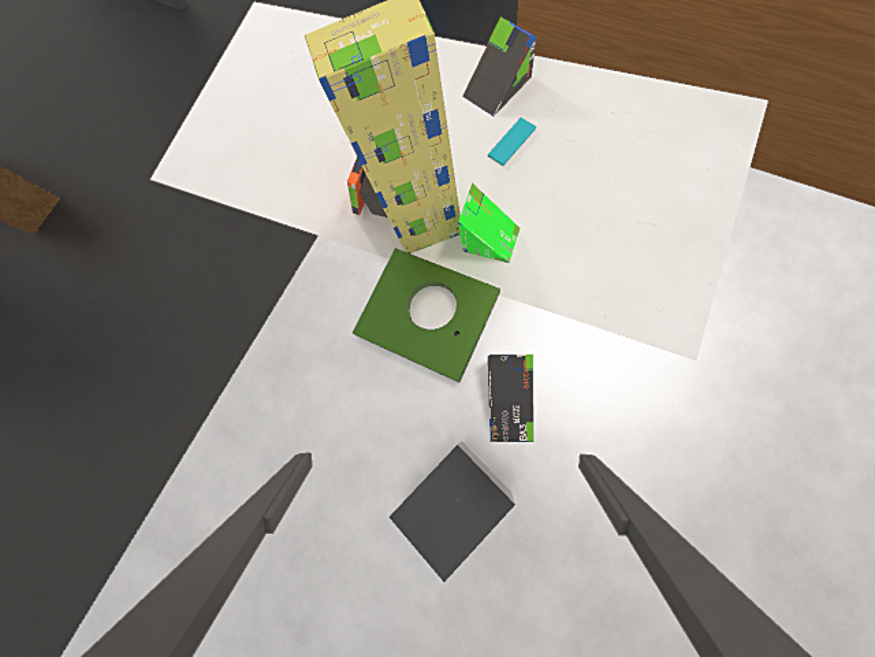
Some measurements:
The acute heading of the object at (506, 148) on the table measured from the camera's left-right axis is 49°.
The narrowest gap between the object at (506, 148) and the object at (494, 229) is 6.9 cm.
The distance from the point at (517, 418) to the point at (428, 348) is 10.9 cm.
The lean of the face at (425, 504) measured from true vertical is 90°.
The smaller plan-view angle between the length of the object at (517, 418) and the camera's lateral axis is 90°.
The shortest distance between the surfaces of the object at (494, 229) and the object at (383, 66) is 0.6 cm.
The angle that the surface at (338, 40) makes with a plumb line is 90°.
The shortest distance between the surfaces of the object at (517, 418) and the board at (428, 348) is 1.6 cm.
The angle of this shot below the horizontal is 75°.
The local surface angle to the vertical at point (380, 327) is 90°.
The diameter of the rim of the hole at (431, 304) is 5.2 cm.
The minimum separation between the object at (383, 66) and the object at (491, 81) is 12.6 cm.
